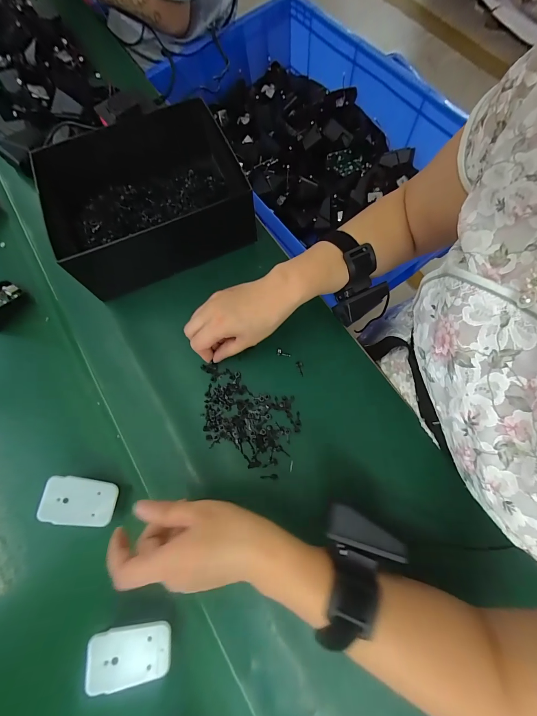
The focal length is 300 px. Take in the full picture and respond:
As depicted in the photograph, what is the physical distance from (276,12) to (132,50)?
0.312m

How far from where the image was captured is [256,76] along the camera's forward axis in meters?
0.678

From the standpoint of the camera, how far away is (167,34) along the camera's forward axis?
23.70 inches

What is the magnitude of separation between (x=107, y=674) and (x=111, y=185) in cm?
55.9

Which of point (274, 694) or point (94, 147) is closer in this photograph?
point (274, 694)

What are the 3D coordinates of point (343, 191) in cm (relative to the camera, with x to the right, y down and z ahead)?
(14.7, -32.9, 59.0)

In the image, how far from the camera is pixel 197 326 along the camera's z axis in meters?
0.324

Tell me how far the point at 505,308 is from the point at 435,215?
0.531ft

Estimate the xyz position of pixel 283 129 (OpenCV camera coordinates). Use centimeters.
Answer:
(3.1, -48.1, 62.7)

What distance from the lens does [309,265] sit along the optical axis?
1.026ft

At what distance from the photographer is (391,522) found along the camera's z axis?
1.012ft

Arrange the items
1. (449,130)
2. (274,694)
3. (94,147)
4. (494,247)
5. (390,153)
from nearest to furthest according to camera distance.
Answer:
(494,247)
(274,694)
(94,147)
(449,130)
(390,153)

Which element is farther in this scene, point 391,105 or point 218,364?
point 391,105

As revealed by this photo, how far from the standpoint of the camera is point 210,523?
0.234 meters

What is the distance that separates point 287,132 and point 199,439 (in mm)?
648

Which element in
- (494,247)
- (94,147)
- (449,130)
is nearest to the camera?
(494,247)

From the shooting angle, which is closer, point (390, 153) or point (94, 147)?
point (94, 147)

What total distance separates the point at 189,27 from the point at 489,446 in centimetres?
86.9

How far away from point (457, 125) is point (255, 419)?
602 mm

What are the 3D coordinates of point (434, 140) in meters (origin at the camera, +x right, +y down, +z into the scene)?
(0.306, -0.400, 0.549)

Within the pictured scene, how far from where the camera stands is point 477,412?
20.0cm

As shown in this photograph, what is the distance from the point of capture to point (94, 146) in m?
0.400

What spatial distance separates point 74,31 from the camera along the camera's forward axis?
0.541 meters
